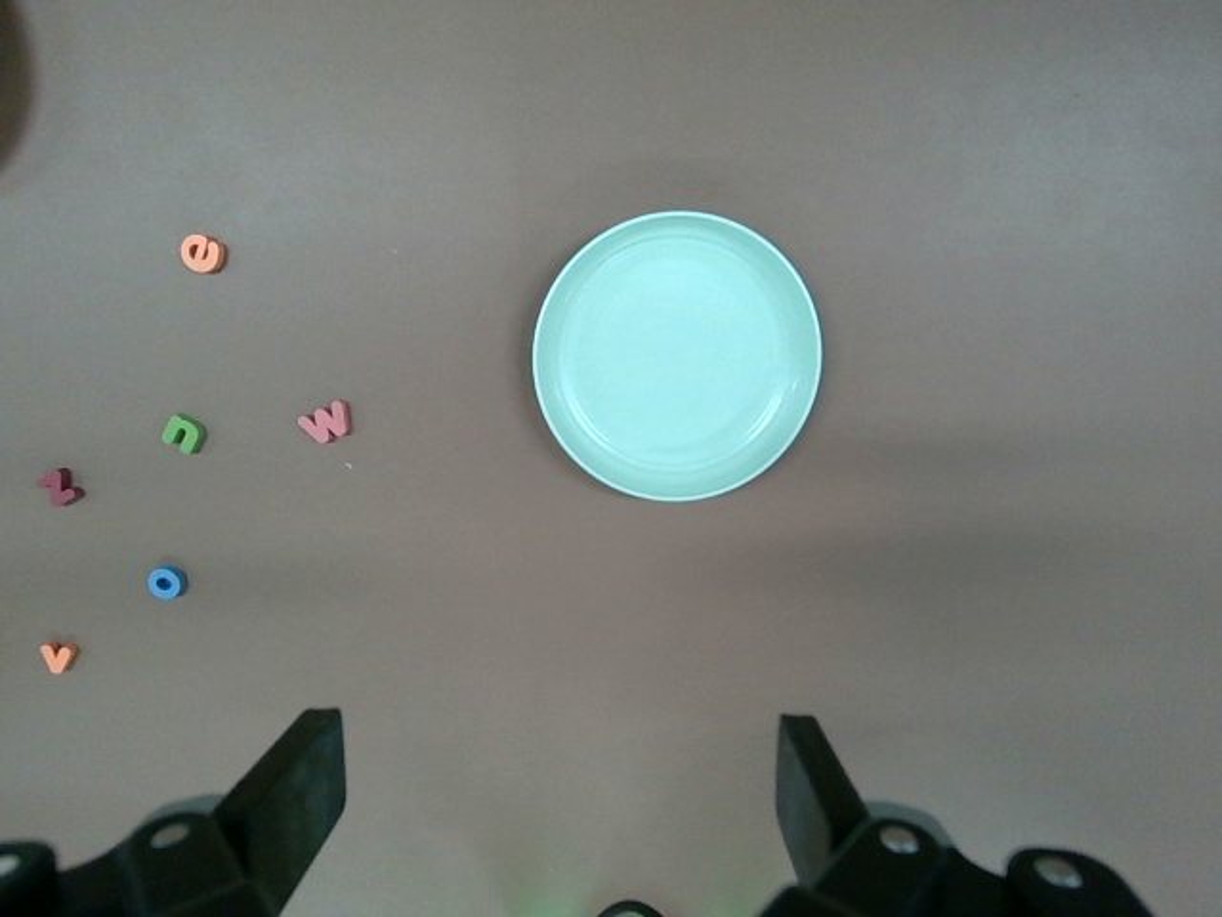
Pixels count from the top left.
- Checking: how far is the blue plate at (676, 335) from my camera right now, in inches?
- 20.6 inches.
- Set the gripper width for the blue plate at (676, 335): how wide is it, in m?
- 0.198 meters
